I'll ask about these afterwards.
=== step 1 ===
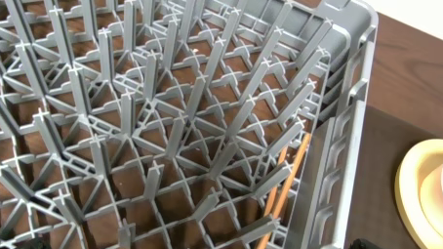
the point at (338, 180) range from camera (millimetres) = 303
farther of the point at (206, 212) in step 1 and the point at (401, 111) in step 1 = point at (401, 111) in step 1
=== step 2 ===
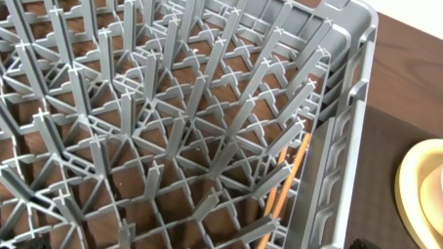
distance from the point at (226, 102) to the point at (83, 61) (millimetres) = 182
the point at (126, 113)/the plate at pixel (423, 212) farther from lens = plate at pixel (423, 212)
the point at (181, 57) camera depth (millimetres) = 423
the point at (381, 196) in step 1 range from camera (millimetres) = 406
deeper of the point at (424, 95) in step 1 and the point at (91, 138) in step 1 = point at (424, 95) in step 1
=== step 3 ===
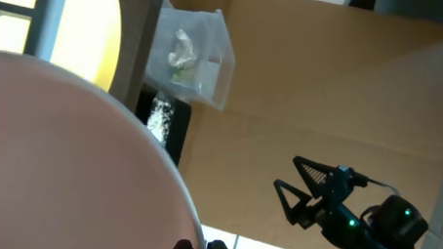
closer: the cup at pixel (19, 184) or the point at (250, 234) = cup at pixel (19, 184)
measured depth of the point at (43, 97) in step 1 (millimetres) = 338
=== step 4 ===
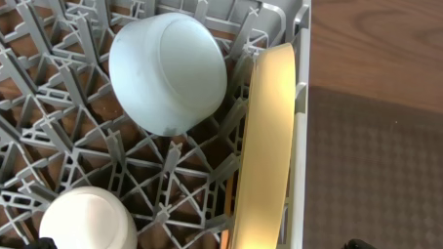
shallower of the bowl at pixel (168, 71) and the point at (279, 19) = bowl at pixel (168, 71)
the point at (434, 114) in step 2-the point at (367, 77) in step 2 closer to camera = point at (367, 77) in step 2
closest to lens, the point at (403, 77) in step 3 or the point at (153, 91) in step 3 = point at (153, 91) in step 3
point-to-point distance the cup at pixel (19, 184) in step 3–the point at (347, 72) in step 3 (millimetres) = 1083
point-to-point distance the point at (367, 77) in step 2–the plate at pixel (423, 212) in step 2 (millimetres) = 183
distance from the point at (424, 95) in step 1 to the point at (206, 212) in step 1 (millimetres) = 419
